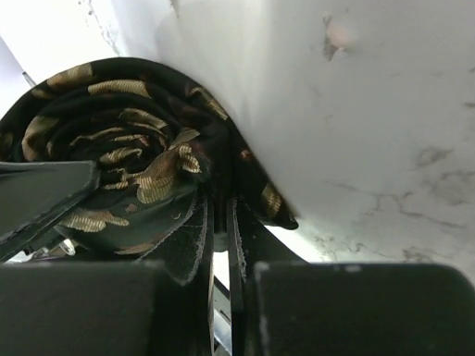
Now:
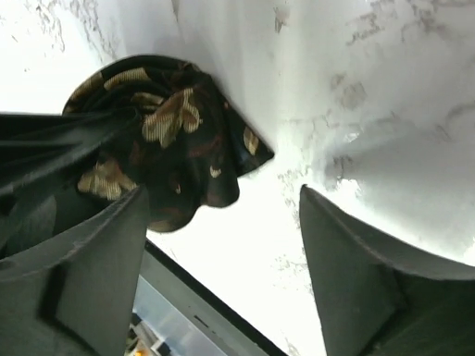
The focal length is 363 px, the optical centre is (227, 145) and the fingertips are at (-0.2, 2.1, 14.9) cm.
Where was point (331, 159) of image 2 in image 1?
[401, 251]
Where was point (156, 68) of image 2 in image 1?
[159, 87]
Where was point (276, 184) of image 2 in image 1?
[313, 244]
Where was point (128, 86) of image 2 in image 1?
[118, 98]
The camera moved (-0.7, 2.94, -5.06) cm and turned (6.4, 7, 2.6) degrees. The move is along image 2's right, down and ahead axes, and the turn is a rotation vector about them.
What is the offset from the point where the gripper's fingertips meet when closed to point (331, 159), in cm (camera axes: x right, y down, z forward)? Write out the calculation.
Match in image 1: (401, 251)
Lens distortion: small
With the camera's turn undone = (401, 251) rotated by (-6.4, -7, -2.6) degrees = (360, 283)
Shift in y = 283 − 159 = 124 px
Pixels from centre = 283 − 145 = 138 px
Depth = (focal length × move down − pixels from centre × move ahead) ÷ shift = (363 × 2.94 − 138 × (-5.06)) ÷ 124 = (1067.22 − (-698.28)) ÷ 124 = 1765.5 ÷ 124 = 14.2 cm
Right of the camera = (x − centre x) × depth ÷ focal length = (331 − 227) × 14.2 ÷ 363 = 4.1 cm
Down from the camera = (y − centre y) × depth ÷ focal length = (159 − 145) × 14.2 ÷ 363 = 0.5 cm
Offset = (right, down, depth) − fingertips = (4.1, 0.5, 14.2) − (-0.2, 2.1, 14.9) = (4.3, -1.6, -0.7) cm
Is that point where the fingertips would close? maybe
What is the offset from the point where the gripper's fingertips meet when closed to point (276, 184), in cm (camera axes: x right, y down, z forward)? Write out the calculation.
Match in image 1: (313, 244)
Lens distortion: small
With the camera's turn undone = (313, 244) rotated by (-6.4, -7, -2.6) degrees = (275, 283)
Shift in y = 283 − 184 = 99 px
Pixels from centre = 283 − 145 = 138 px
Depth = (focal length × move down − pixels from centre × move ahead) ÷ shift = (363 × 2.94 − 138 × (-5.06)) ÷ 99 = (1067.22 − (-698.28)) ÷ 99 = 1765.5 ÷ 99 = 17.8 cm
Right of the camera = (x − centre x) × depth ÷ focal length = (276 − 227) × 17.8 ÷ 363 = 2.4 cm
Down from the camera = (y − centre y) × depth ÷ focal length = (184 − 145) × 17.8 ÷ 363 = 1.9 cm
Offset = (right, down, depth) − fingertips = (2.4, 1.9, 17.8) − (-0.2, 2.1, 14.9) = (2.6, -0.2, 2.9) cm
Is that point where the fingertips would close? no
